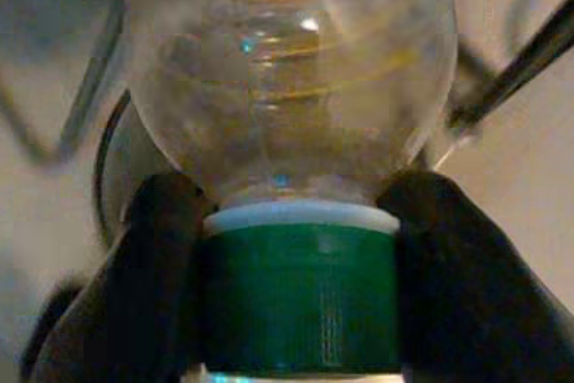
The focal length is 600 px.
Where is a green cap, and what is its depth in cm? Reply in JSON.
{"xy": [303, 295], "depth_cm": 7.2}
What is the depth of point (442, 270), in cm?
7.0
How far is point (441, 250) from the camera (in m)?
0.072
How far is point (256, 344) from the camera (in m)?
0.072
